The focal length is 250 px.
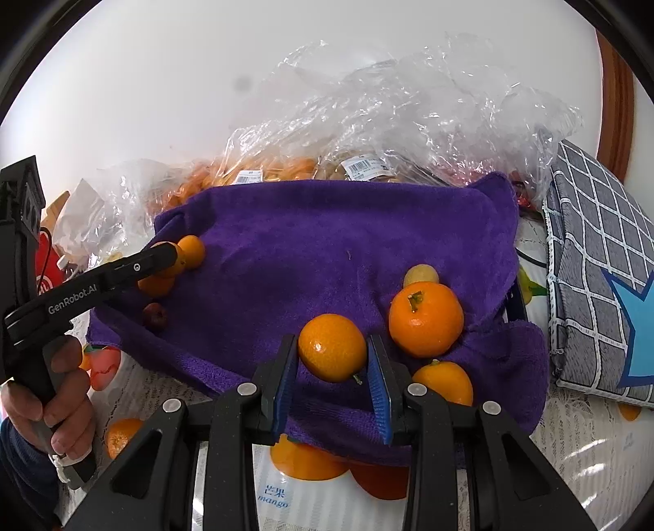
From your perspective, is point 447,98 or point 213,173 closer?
point 447,98

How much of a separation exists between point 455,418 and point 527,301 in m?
0.144

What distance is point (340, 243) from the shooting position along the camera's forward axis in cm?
21.6

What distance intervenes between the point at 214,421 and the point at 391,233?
19.8 cm

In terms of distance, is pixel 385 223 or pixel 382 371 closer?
pixel 382 371

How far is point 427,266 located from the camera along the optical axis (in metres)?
0.157

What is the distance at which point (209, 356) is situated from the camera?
0.498ft

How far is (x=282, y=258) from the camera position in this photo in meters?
0.214

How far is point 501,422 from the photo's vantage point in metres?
0.055

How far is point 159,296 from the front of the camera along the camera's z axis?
0.195 meters

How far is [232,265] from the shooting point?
0.711 ft

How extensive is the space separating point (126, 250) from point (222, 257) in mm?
218

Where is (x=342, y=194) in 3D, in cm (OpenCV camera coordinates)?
(1.1, -8.3, 23.9)

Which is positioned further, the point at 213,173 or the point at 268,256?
the point at 213,173

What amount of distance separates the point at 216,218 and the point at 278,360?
0.246 metres

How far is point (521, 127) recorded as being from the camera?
15.4 centimetres

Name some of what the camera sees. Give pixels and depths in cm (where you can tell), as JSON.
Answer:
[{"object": "small round orange", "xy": [332, 347], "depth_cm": 10.3}, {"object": "little yellow fruit", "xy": [421, 275]}, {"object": "blue star", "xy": [639, 331]}, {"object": "green stem", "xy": [416, 299], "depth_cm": 12.2}]

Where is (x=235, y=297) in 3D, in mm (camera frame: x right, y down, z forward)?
(-76, 15, 189)
